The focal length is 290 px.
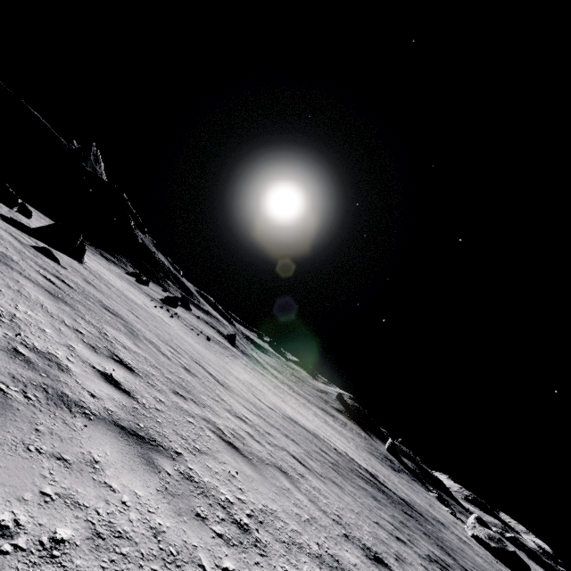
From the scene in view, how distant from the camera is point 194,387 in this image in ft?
23.2

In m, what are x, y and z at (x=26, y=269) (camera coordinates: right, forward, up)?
(-5.19, 5.71, 0.31)

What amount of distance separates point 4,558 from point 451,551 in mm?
18845

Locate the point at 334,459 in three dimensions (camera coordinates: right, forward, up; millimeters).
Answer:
(2391, 14039, -8533)

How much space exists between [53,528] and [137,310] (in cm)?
1266

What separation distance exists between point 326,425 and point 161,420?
30815 mm

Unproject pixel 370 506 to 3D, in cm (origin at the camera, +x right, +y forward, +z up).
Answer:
(293, 983, -760)

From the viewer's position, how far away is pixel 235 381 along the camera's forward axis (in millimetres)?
14414

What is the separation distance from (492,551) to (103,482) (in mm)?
46027

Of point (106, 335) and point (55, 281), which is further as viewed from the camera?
point (55, 281)

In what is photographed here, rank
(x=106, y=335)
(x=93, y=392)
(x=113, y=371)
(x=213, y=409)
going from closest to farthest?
(x=93, y=392), (x=113, y=371), (x=106, y=335), (x=213, y=409)

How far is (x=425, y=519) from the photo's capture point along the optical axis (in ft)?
55.9

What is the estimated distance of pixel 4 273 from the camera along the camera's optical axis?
14.8ft

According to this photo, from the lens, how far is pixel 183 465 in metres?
3.12

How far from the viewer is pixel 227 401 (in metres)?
8.69

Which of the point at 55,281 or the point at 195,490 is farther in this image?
the point at 55,281

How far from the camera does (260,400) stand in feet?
48.0

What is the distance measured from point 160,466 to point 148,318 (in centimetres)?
1168

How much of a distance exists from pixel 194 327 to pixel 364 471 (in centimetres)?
1848

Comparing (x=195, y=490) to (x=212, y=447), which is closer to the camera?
(x=195, y=490)

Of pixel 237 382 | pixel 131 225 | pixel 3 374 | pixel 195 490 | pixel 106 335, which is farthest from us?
pixel 131 225

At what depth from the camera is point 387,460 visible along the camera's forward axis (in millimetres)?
50531

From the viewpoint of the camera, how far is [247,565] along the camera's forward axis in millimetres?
2371
